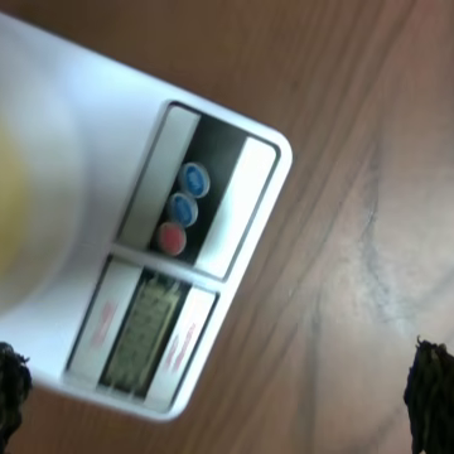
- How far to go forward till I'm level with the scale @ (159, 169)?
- Around 10.6 centimetres to go.
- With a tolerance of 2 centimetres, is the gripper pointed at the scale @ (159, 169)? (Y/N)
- N.
